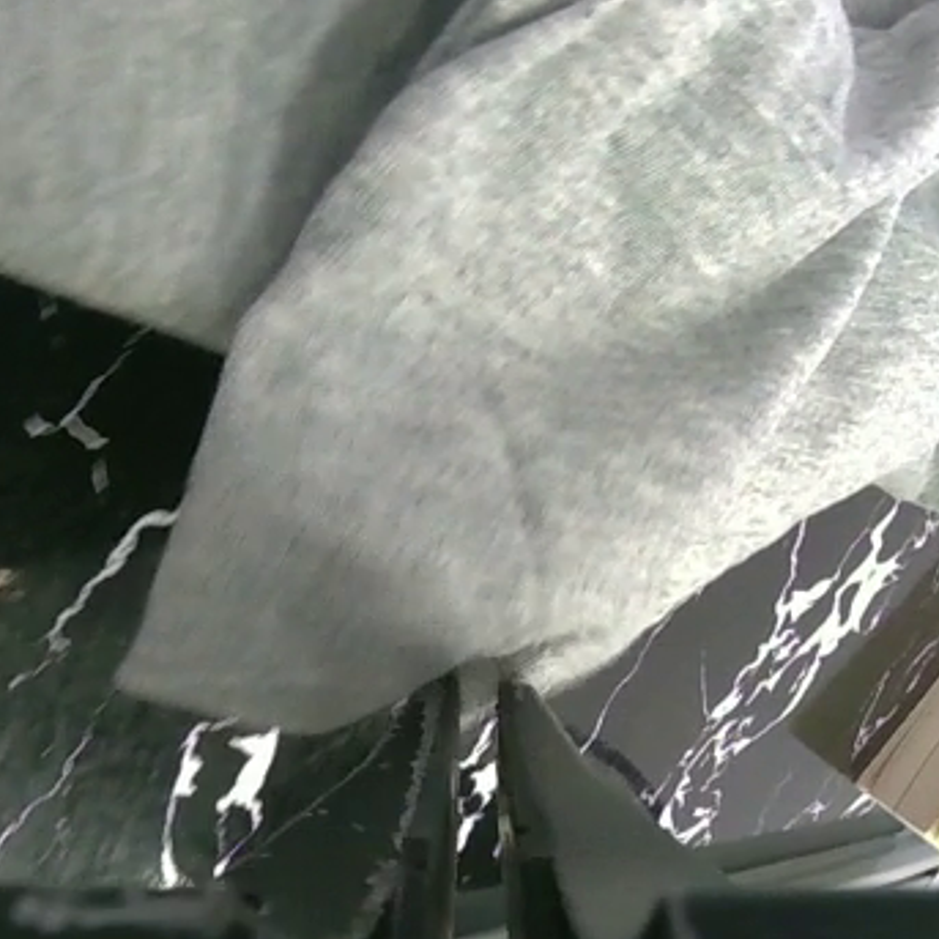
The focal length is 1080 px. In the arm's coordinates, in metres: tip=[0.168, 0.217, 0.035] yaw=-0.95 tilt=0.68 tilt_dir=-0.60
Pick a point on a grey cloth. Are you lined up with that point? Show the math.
Grey cloth: at (691, 255)
Where the gripper would land, going straight down: (346, 591)
Error right in the image ≈ 0.035 m
Error up in the image ≈ 0.056 m
Image right, in the arm's axes = (cos(yaw), sin(yaw)) = (cos(-0.95), sin(-0.95)) = (0.582, -0.813)
Image up, in the arm's axes = (-sin(yaw), cos(yaw)) = (0.813, 0.582)
Move = error right * image right + error up * image up = 0.035 * (0.582, -0.813) + 0.056 * (0.813, 0.582) = (0.066, 0.004) m
Target = tip + move = (0.168, 0.217) + (0.066, 0.004) = (0.234, 0.221) m
Distance to move = sqrt(0.066^2 + 0.004^2) = 0.066 m
Lined up (within 0.02 m)? 0.066 >= 0.02, so no
